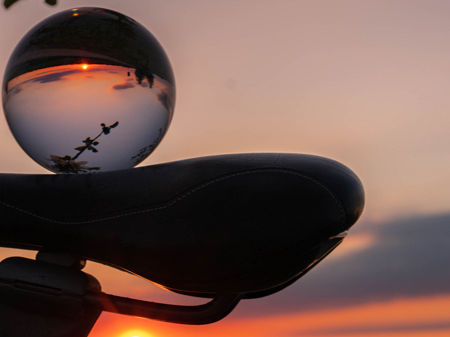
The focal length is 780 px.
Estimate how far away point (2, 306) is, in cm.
35.3
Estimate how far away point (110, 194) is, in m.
0.336
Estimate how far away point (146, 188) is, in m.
0.334
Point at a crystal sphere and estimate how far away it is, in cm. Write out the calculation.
Pixel: (89, 91)
Endpoints: (3, 101), (173, 83)
Span in the image = √((173 - 3)² + (101 - 83)²) = 171 px
Physical span ≈ 7.8 cm
Depth = focal length · physical span / span in the image = 780 · 7.8 / 171 = 35.6 cm
